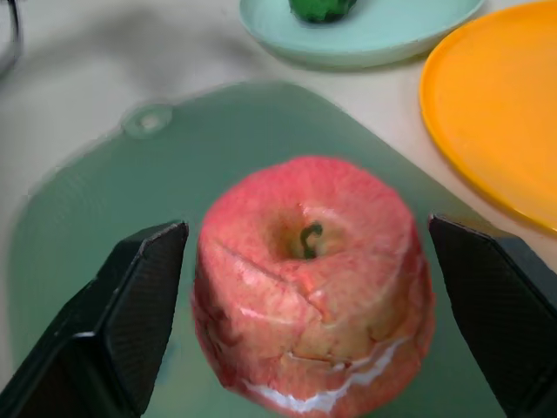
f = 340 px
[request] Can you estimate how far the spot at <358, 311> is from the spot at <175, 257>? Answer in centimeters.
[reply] 4.5 cm
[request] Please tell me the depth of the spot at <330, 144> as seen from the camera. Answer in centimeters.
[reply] 20.0 cm
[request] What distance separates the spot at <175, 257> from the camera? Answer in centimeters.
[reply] 8.6 cm
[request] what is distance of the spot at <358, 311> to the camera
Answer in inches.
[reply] 2.8 in
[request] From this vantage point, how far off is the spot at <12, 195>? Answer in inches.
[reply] 8.3 in
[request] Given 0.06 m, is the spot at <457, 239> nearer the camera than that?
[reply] no
